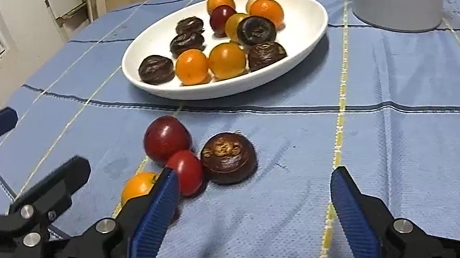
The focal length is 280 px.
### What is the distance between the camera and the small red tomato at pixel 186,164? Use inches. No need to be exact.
7

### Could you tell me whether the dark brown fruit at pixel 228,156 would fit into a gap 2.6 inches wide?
yes

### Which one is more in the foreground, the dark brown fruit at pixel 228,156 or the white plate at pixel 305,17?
dark brown fruit

